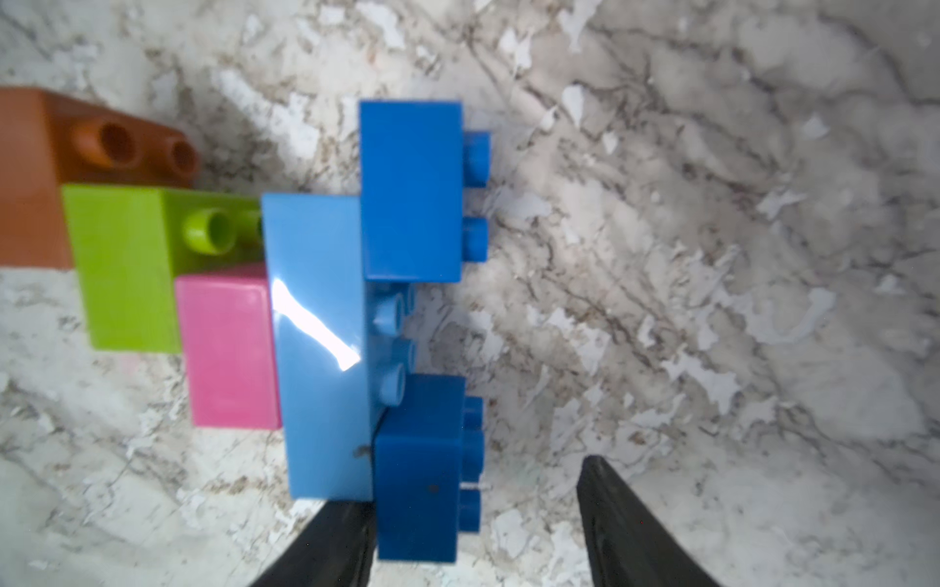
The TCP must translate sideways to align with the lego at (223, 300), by 51mm left.
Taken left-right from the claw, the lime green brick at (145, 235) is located 65mm left.
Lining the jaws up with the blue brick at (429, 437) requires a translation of 10mm left and 28mm up.
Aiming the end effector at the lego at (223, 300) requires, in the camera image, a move up.
